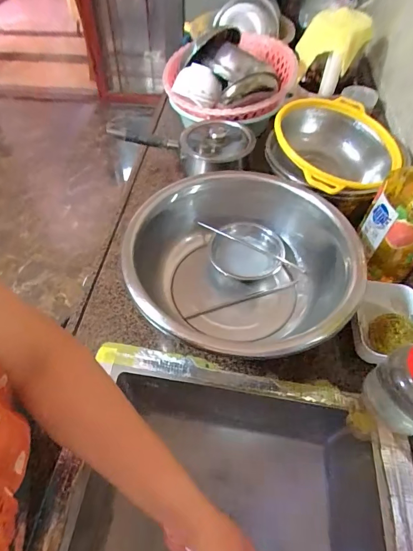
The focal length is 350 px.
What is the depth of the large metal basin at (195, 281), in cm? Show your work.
Opposite edges: (120, 265), (366, 265)
True size ≈ 43.6 cm
Apparent size = 366 − 120 = 246 px
Distance = focal length × true size ÷ apparent size = 350 × 43.6 ÷ 246 = 62.0 cm
